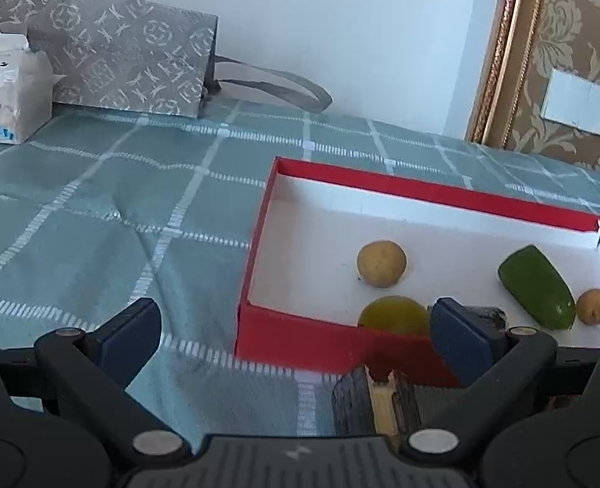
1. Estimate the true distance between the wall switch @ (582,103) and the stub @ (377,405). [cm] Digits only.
78.8
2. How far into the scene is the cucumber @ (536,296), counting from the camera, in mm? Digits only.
270
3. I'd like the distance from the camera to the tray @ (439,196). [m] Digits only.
0.370
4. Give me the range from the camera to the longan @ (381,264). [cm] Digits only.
27.2
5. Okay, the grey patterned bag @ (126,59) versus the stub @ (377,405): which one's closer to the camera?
stub
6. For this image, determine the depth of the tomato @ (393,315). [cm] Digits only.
21.6
